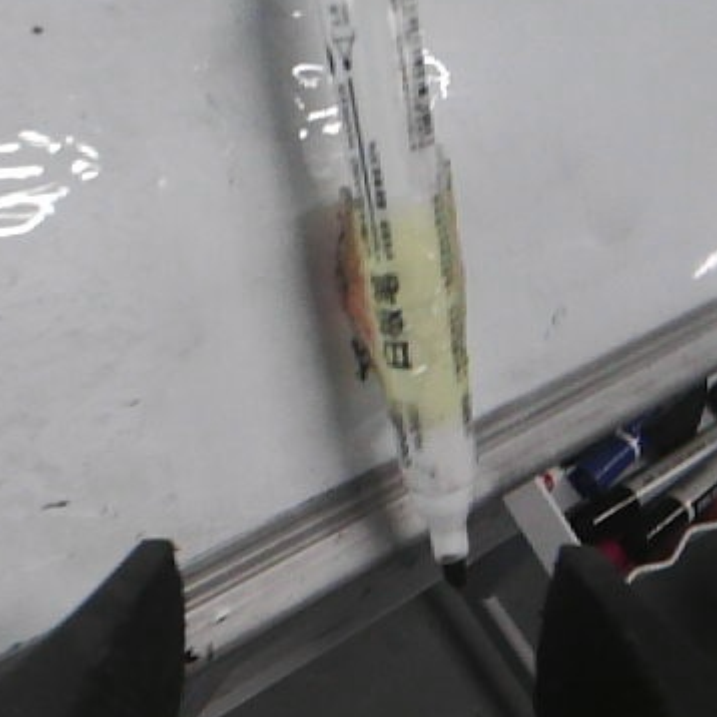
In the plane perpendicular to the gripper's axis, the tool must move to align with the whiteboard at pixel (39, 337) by 5 centimeters to the left and 2 centimeters up.
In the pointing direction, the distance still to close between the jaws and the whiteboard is 5 centimeters.
